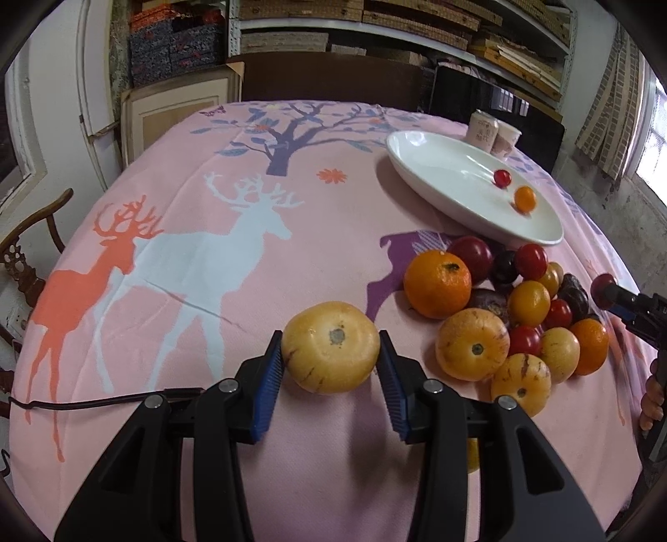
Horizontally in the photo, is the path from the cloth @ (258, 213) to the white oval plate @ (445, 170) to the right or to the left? Right.
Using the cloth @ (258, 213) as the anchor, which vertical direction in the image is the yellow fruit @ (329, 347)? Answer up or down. Down.
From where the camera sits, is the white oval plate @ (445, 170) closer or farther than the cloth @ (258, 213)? Farther.
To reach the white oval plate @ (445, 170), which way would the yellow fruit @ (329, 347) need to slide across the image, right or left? Right.
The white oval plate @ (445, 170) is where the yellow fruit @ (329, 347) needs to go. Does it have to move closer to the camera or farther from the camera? Farther.
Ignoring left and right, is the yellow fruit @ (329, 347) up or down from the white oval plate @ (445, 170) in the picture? Down.
